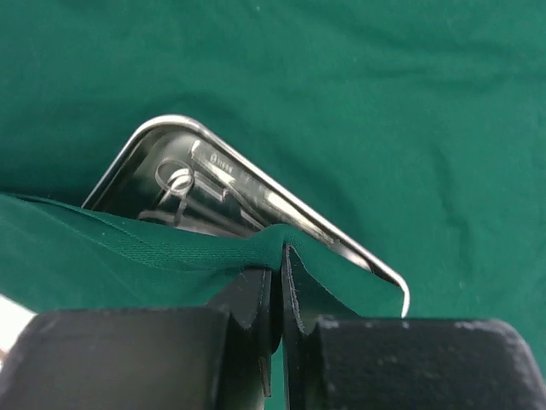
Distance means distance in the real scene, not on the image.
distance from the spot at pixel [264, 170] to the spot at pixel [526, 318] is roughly 12.9 inches
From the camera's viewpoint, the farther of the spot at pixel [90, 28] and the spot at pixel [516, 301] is the spot at pixel [516, 301].
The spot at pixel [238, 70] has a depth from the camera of 9.5 inches.
